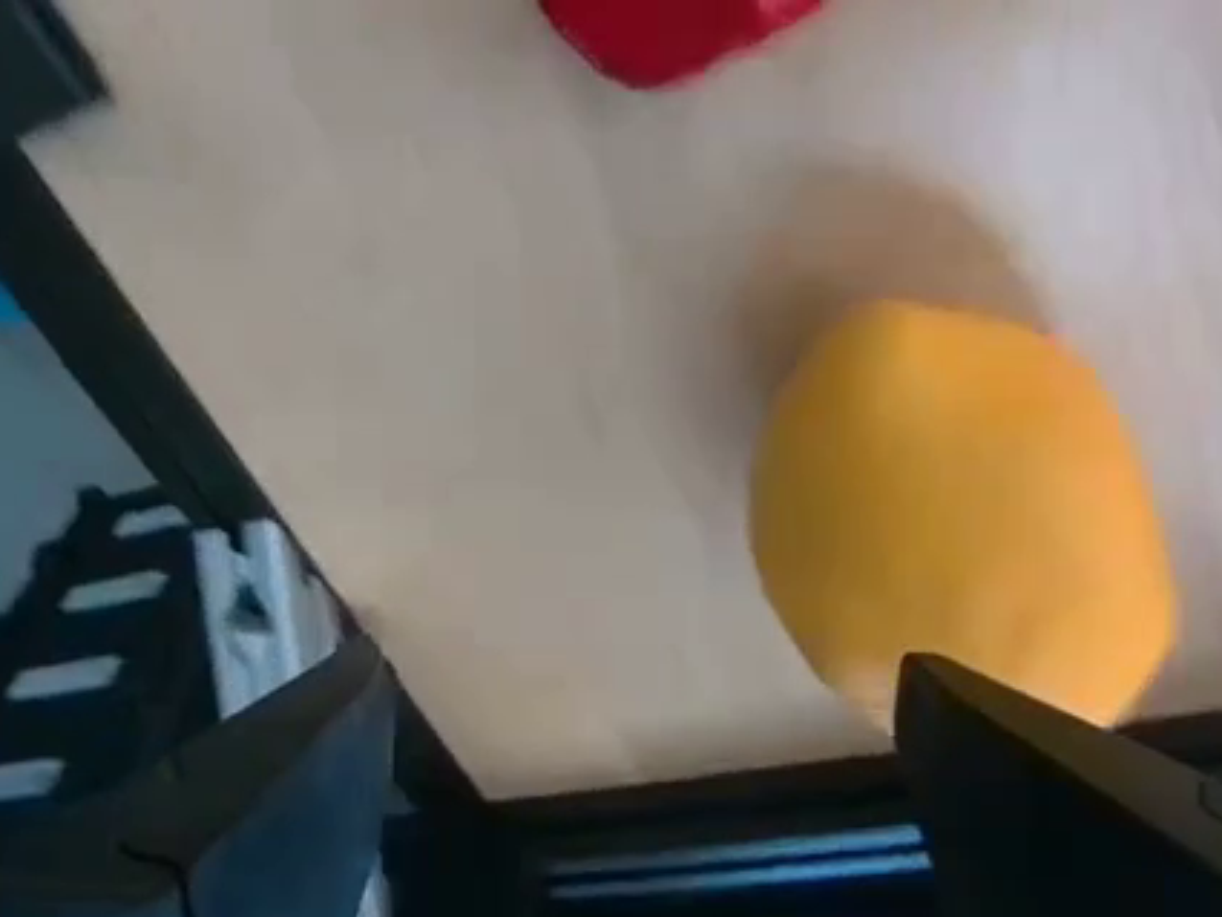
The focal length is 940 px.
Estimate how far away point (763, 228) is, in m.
0.134
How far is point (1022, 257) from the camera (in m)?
0.134
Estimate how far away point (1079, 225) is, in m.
0.130
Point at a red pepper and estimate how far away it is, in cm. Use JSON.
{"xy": [654, 41], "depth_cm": 10.3}
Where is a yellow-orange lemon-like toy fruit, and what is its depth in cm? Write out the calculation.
Pixel: (958, 544)
Edges: (751, 516), (1154, 511)
Span in the image = √((1154 − 751)² + (516 − 511)²) = 403 px
Actual span ≈ 5.4 cm
Depth = focal length × actual span / span in the image = 940 × 5.4 / 403 = 12.6 cm
